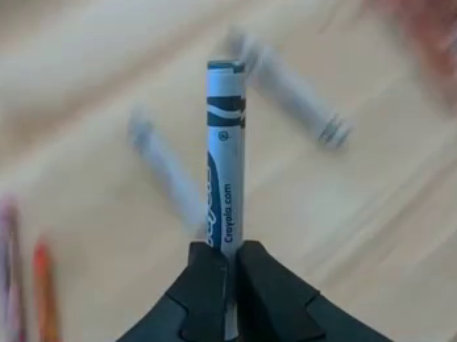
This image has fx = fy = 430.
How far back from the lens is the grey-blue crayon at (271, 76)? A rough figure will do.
0.25 m
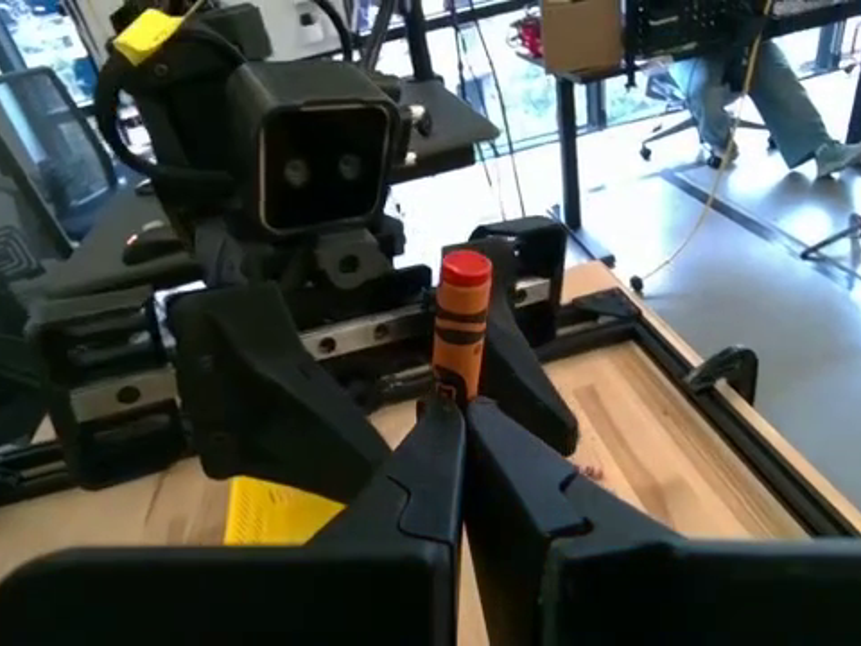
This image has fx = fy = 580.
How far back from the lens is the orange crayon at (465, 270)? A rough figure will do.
0.09 m
